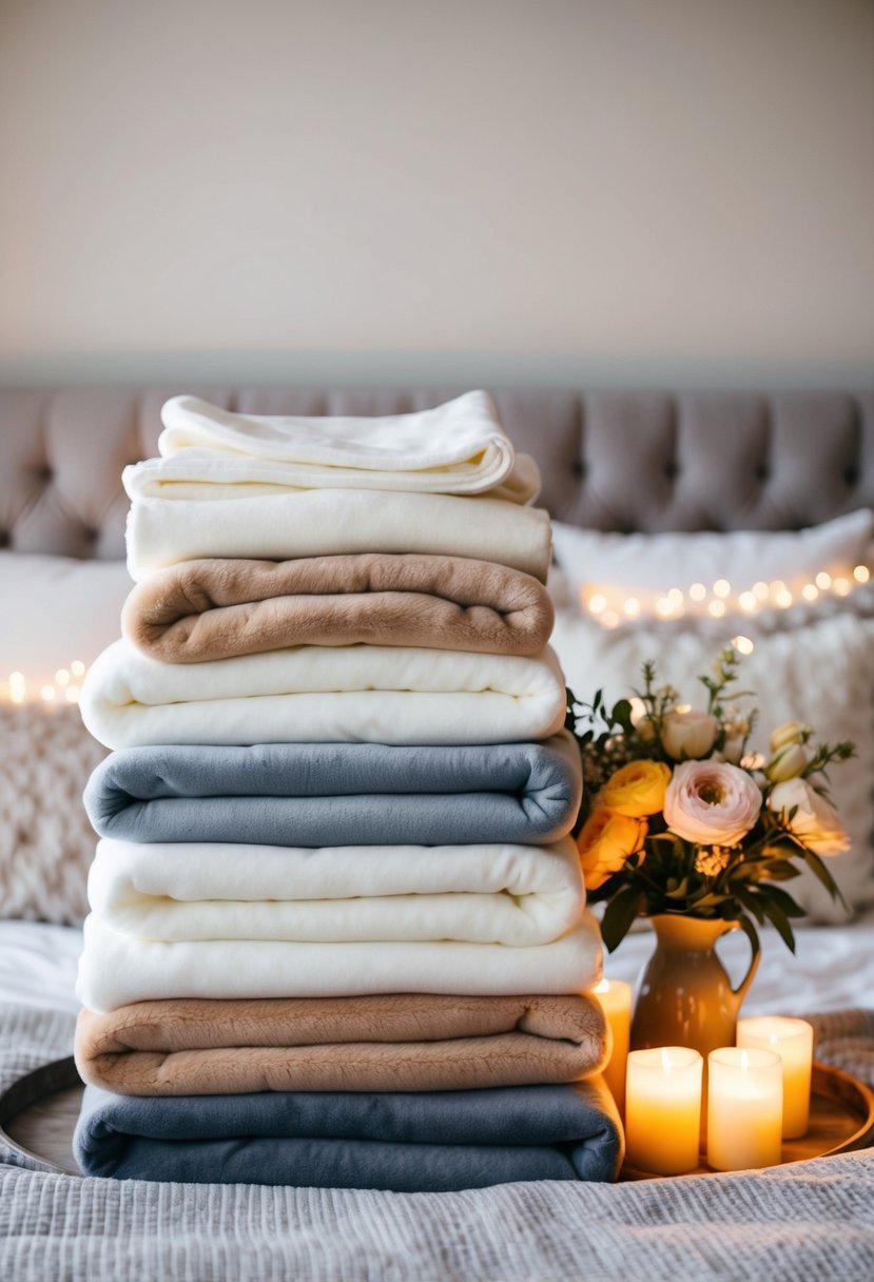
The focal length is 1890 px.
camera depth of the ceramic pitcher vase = 4.7 feet
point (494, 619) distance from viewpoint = 4.1 feet
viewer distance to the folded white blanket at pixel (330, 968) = 4.0 feet
